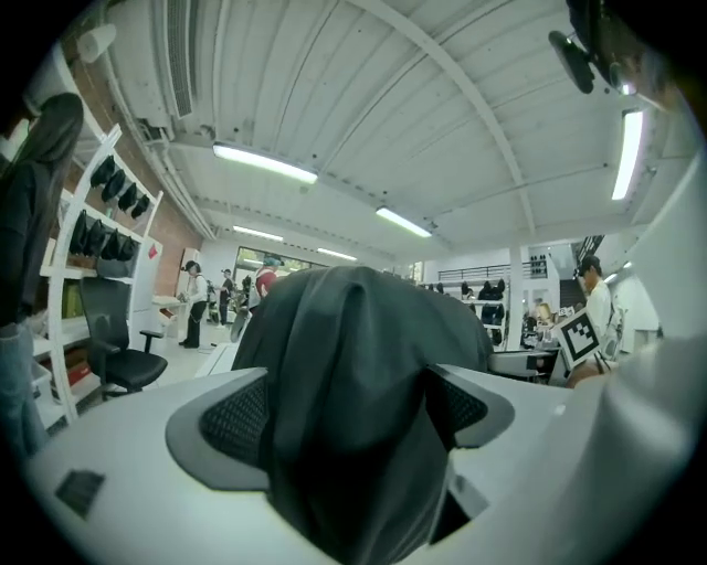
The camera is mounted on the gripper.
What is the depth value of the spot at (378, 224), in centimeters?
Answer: It's about 356.3 cm away.
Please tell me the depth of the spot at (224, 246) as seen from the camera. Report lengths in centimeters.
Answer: Approximately 424.1 cm.
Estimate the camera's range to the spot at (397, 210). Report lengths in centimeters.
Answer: Its depth is about 294.3 cm.
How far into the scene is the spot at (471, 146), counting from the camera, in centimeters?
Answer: I'd say 130.4 cm.
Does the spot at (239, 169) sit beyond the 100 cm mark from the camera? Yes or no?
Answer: Yes.
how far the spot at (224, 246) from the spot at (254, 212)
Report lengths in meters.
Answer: It's about 1.785 m.
